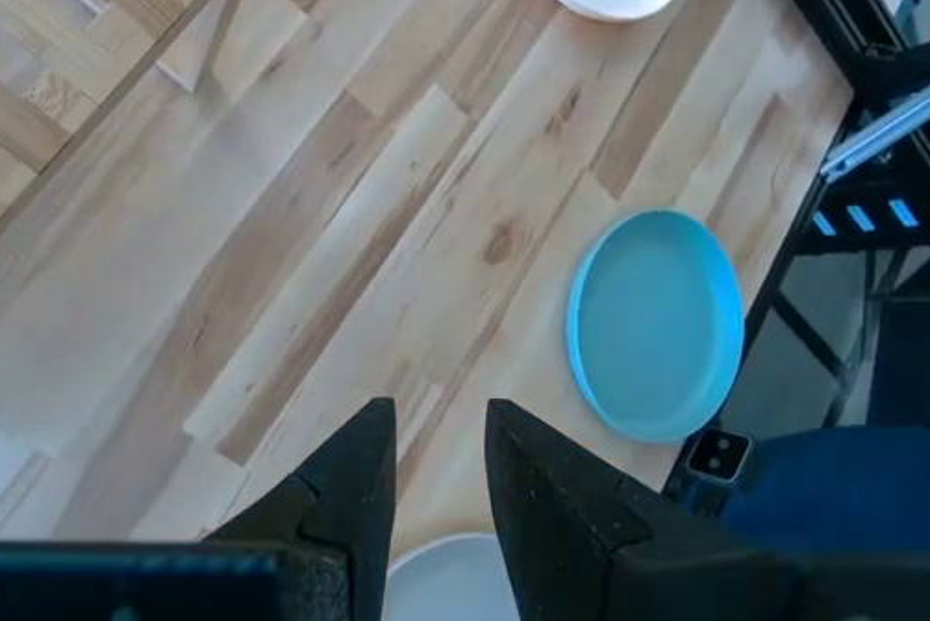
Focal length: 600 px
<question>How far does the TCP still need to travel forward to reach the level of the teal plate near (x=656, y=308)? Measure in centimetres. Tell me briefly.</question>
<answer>About 38.1 cm.</answer>
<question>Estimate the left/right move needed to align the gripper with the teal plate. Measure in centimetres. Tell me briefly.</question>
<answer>Something like 20.9 cm to the right.</answer>
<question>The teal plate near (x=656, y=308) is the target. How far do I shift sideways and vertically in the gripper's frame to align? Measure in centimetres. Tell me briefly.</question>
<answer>Shift 20.9 cm to the right and 10.5 cm down.</answer>
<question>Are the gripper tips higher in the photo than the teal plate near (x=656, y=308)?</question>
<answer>No.</answer>
